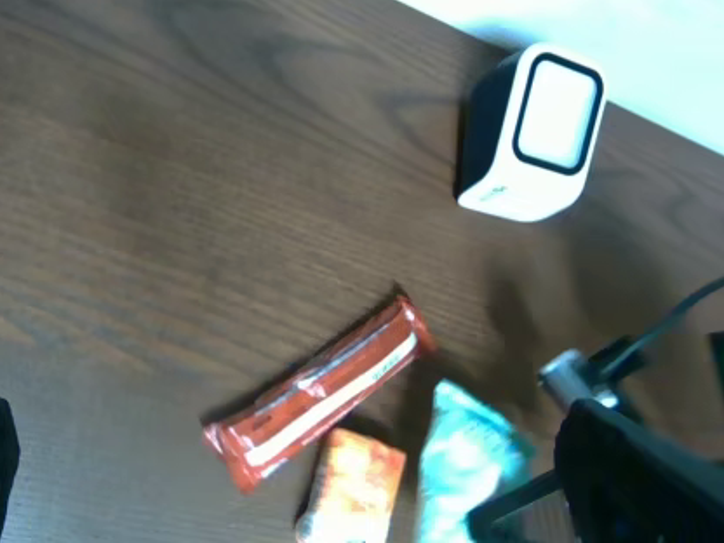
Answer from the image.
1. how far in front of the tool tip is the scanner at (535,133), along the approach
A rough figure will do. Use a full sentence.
Depth-wise, along the approach, the scanner at (535,133) lies in front of the fingers by 0.34 m.
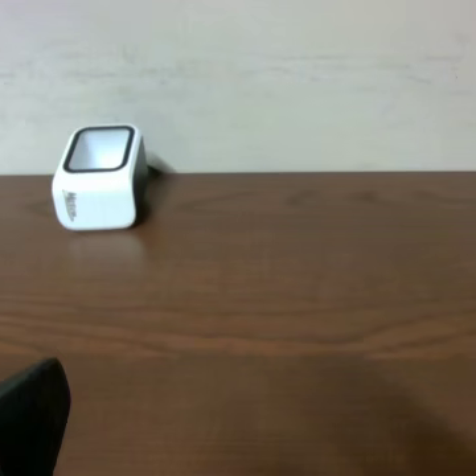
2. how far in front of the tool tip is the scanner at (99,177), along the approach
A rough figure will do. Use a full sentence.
Depth-wise, along the approach, the scanner at (99,177) lies in front of the fingers by 0.37 m.
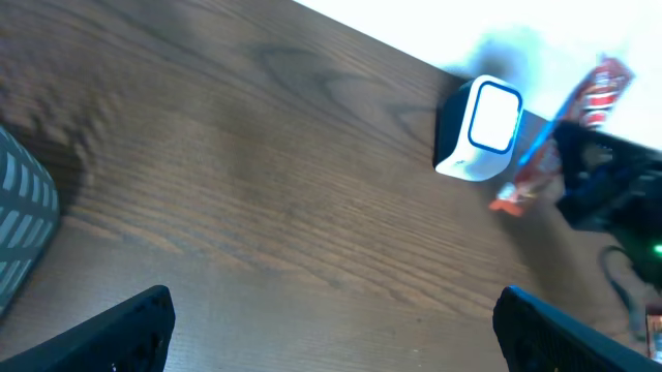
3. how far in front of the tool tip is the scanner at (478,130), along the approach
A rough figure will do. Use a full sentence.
Depth-wise, along the approach, the scanner at (478,130) lies in front of the fingers by 0.35 m.
